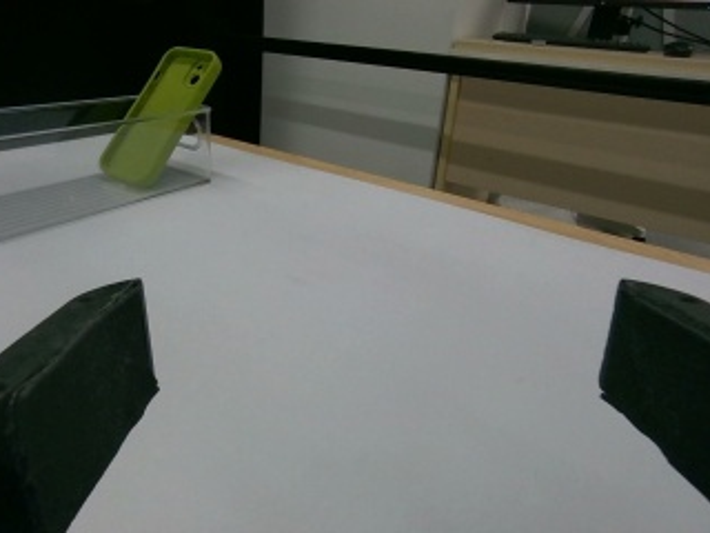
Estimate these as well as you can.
Operator: Which is the more faraway one, point (x=624, y=129) or the case near (x=163, y=121)? Use a full sentence.
Robot: Measured from the camera, the farther of point (x=624, y=129) and the case near (x=163, y=121) is point (x=624, y=129).
Operator: Tell me how far into the scene point (x=21, y=112) sits, measured from the camera. Roughly is fine. Use a full sentence.
Robot: In this image, the depth of point (x=21, y=112) is roughly 40 centimeters.
Operator: Could you estimate how far point (x=165, y=185) is from the camera? Roughly is fine. Use a full sentence.
Robot: Relative to the camera, point (x=165, y=185) sits at a depth of 45 centimeters.
Operator: What's the as-the-crow-flies distance from point (x=165, y=185) to the case near (x=163, y=121)? Roughly is fine. Use a full sentence.
Robot: The case near (x=163, y=121) lies at a distance from point (x=165, y=185) of about 6 centimeters.
Operator: If I'm looking through this camera, how far away is point (x=320, y=336)? Roughly is fine. Use a full sentence.
Robot: The distance from the camera to point (x=320, y=336) comes out to 27 centimeters.
